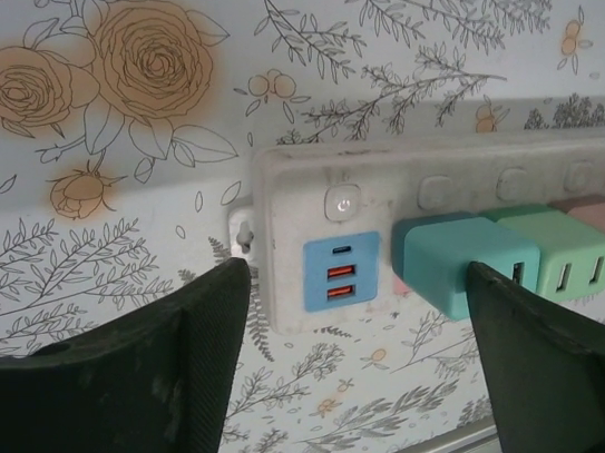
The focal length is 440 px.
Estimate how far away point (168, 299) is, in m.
0.105
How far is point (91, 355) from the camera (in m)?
0.068
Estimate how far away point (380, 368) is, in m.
0.259
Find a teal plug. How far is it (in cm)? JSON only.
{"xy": [435, 248], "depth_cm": 16.2}
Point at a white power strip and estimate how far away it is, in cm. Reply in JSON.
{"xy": [417, 178], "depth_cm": 18.0}
